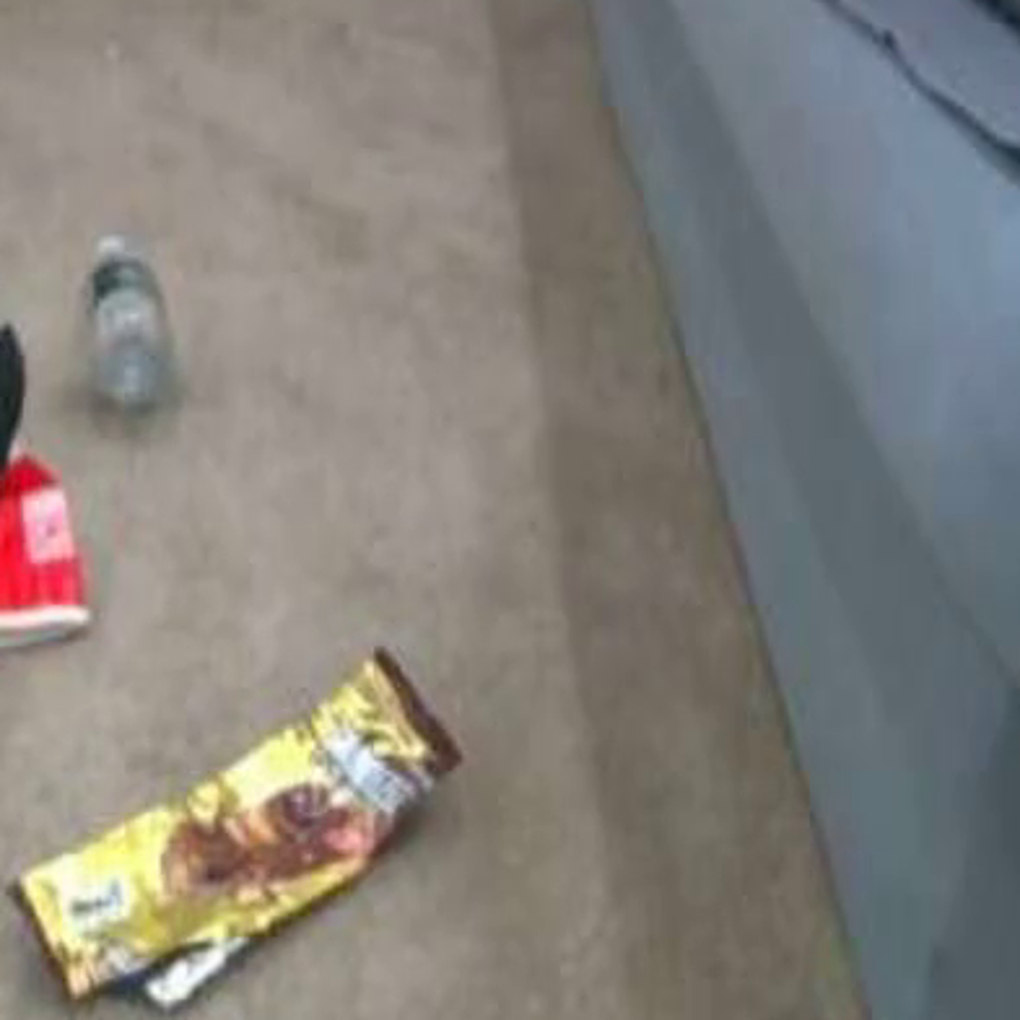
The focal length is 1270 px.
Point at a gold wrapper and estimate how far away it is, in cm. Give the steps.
Position in the image: (206, 873)
Opposite edges: (54, 967), (440, 726)
Apparent size = √((440 - 54)² + (967 - 726)²) = 455 px
True size ≈ 19.7 cm
Distance = focal length · true size / apparent size = 1270 · 19.7 / 455 = 55.0 cm
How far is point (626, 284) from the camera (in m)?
1.071
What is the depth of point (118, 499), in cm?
79.5
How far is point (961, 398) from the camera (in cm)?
43.4
